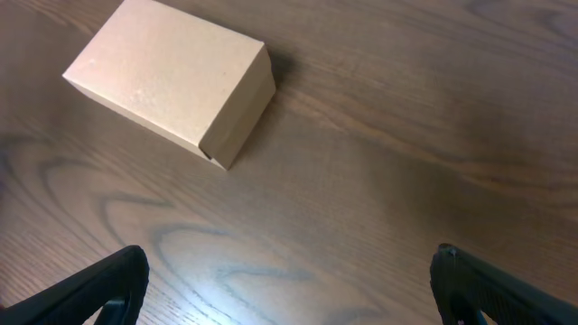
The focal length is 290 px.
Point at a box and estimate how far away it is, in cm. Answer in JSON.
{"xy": [173, 70], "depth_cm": 31.4}
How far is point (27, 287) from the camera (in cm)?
36.4
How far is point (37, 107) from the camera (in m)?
0.447
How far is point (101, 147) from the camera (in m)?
0.413
